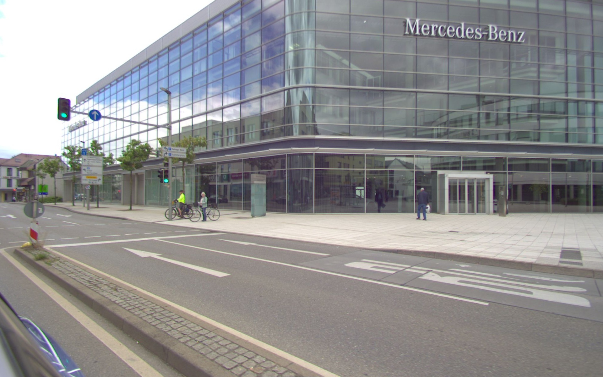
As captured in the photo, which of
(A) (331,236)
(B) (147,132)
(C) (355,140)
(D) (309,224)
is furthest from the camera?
(B) (147,132)

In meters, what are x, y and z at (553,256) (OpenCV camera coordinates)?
(6.03, 1.57, 7.37)

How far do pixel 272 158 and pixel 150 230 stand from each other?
11577 millimetres

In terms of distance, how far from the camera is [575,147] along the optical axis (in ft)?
77.8

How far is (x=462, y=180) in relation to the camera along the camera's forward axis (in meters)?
24.7

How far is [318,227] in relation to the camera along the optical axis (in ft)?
50.1

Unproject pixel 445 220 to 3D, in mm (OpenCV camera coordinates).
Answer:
(8730, 1894, 18411)

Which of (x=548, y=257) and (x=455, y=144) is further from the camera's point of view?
(x=455, y=144)

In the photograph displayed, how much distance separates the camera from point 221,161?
2670 centimetres

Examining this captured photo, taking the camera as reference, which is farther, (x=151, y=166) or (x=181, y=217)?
(x=151, y=166)

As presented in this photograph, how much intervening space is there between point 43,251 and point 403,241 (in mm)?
10268

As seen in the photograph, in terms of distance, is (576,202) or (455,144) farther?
(576,202)

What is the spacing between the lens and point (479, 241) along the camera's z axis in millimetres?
10964

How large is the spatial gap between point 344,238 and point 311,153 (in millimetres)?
10806

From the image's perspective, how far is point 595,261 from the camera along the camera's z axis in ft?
22.2

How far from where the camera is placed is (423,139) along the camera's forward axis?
862 inches

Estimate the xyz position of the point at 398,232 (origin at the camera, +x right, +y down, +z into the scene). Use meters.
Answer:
(4.36, 1.89, 13.50)

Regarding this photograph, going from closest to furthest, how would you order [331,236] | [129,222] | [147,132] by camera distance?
[331,236], [129,222], [147,132]

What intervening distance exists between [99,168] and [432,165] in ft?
183

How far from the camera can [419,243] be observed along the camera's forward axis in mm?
9849

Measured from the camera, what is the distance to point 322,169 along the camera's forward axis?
838 inches

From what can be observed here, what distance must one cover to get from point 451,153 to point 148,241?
63.6 ft

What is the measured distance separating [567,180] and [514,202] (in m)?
6.98
